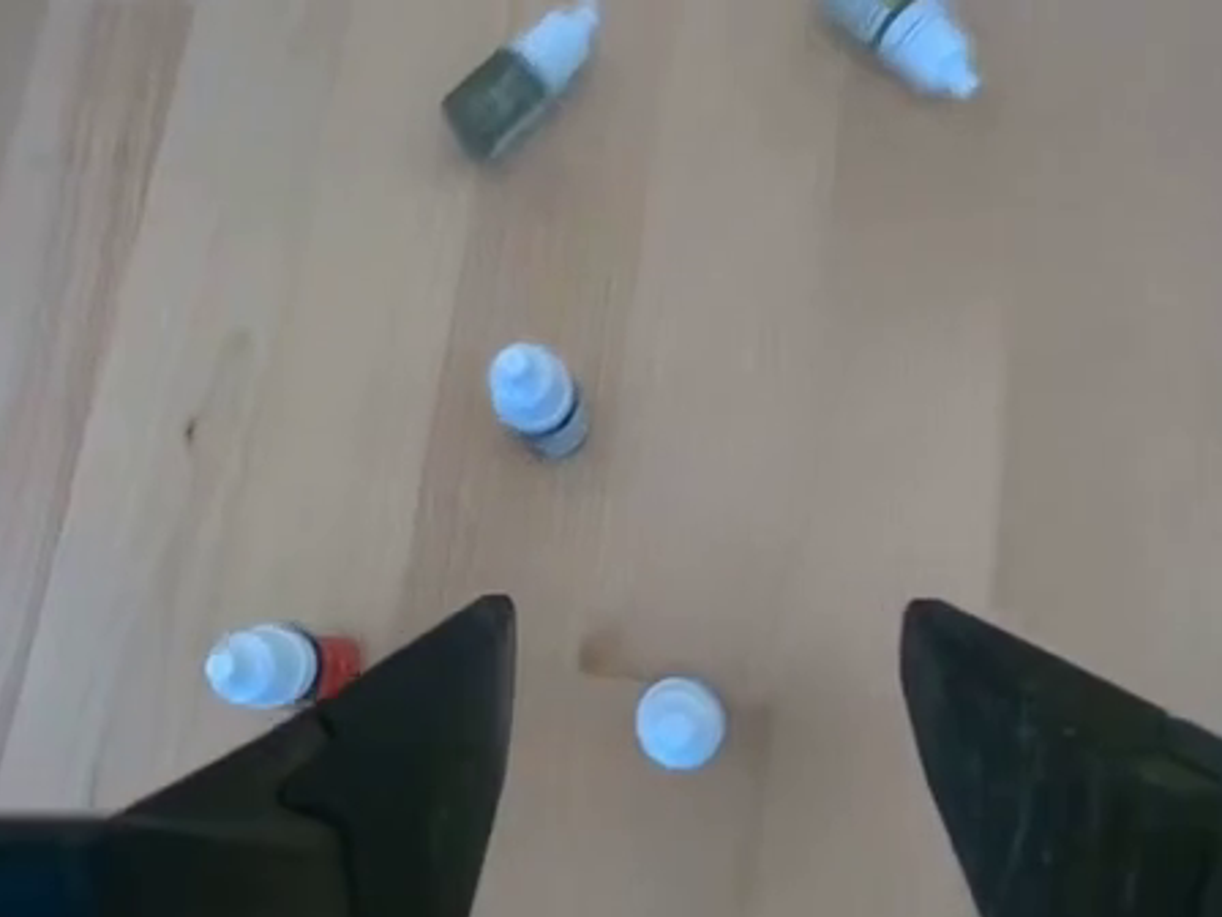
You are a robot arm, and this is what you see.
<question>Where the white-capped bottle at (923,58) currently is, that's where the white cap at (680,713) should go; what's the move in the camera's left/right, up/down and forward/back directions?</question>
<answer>right by 2.5 inches, then up by 6.0 inches, then forward by 1.5 inches</answer>
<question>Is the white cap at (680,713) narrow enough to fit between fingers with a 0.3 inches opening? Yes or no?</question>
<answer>no</answer>
